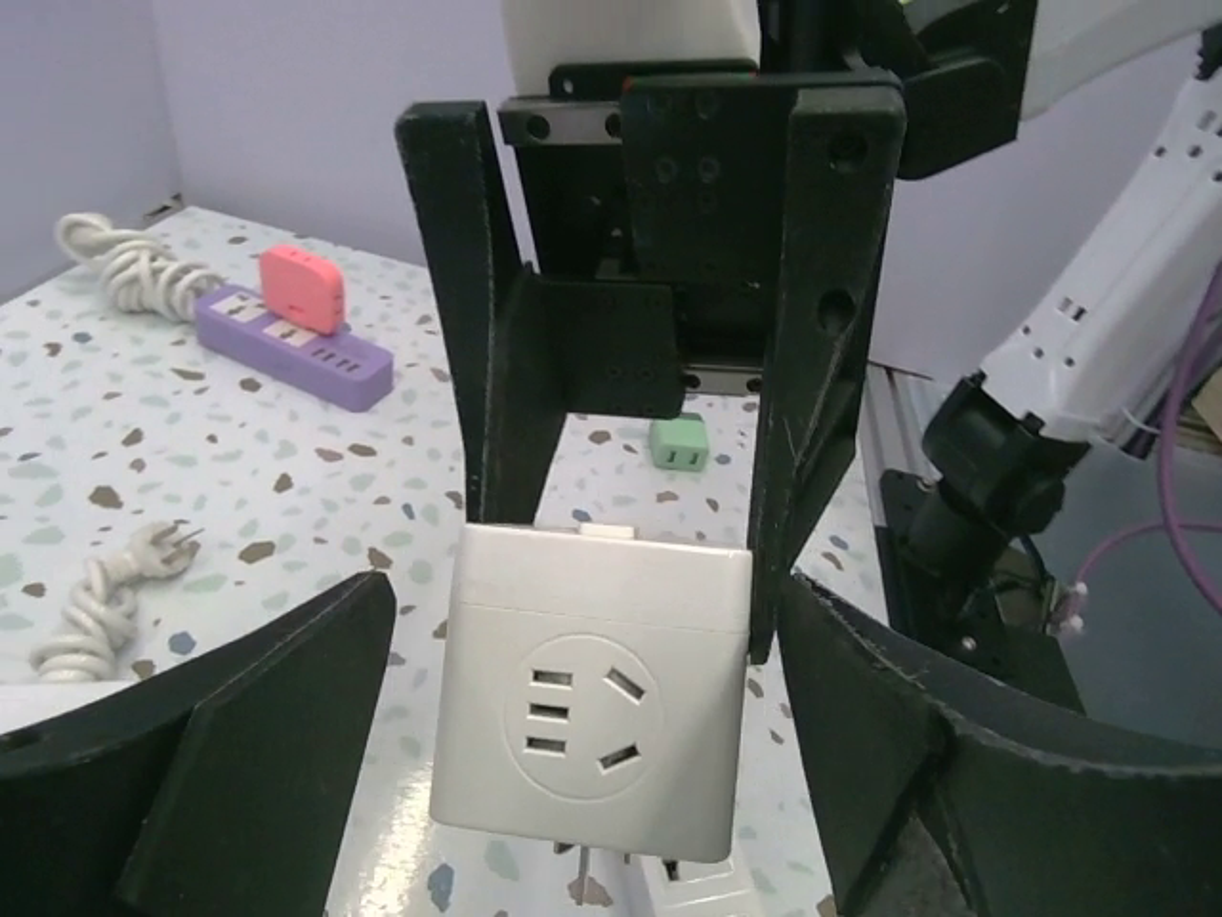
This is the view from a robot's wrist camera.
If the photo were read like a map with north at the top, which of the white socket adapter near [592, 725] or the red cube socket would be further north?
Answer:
the red cube socket
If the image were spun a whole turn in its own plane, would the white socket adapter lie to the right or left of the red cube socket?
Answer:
right
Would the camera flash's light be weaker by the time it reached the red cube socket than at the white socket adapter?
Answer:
yes
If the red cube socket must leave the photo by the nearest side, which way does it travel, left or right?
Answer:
left
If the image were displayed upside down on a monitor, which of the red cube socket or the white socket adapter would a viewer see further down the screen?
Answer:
the red cube socket
